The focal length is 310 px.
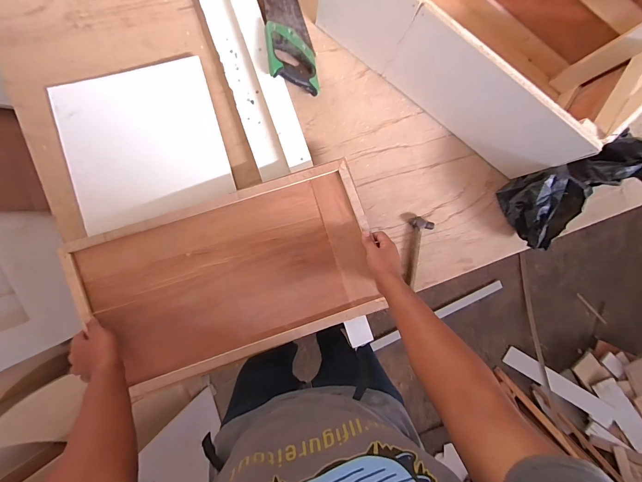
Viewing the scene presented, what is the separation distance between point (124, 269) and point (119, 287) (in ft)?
0.117

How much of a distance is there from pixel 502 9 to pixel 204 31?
67.3 centimetres

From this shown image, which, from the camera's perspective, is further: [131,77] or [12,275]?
[12,275]

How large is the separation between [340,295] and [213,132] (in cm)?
45.8

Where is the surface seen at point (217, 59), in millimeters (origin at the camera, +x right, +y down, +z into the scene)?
(-229, -400, 694)

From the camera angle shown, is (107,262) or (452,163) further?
(452,163)

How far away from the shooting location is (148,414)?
1.091 m

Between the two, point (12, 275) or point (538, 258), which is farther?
point (538, 258)

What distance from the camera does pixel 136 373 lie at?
585mm

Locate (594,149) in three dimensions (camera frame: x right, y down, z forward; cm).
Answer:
(49.6, -16.5, 56.9)

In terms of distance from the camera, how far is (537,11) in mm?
682

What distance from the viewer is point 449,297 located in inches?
58.81

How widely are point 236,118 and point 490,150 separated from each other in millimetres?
593

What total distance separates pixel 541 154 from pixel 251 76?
0.636m

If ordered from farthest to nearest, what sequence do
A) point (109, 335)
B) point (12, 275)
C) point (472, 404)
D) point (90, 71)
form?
1. point (12, 275)
2. point (90, 71)
3. point (109, 335)
4. point (472, 404)

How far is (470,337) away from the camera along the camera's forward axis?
4.856 feet

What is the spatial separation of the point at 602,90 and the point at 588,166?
158 millimetres

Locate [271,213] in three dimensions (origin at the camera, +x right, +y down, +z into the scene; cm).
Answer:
(-10.5, -5.8, 67.1)

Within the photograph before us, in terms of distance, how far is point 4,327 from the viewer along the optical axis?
3.024 ft

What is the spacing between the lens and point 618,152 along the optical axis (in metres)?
0.644

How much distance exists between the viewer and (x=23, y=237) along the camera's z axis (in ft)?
3.248

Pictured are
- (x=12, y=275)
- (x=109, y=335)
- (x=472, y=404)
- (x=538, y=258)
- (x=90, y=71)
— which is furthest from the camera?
(x=538, y=258)

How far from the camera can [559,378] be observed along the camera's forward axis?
1393mm
